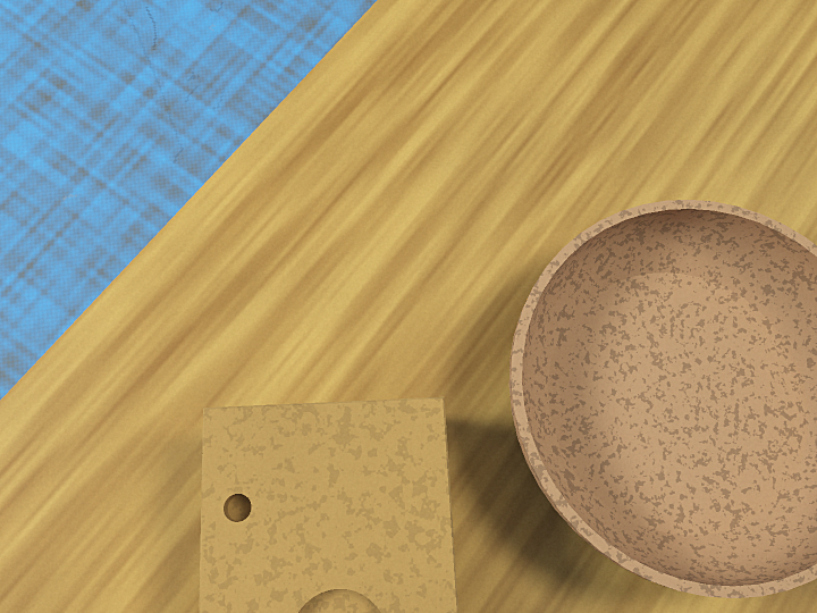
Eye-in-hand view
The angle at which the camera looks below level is 74°.
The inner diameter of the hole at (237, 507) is 0.7 centimeters.
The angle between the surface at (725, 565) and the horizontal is 56°.
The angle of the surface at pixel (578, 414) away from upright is 90°.
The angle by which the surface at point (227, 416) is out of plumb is 90°.
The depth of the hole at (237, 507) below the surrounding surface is 0.6 centimeters.
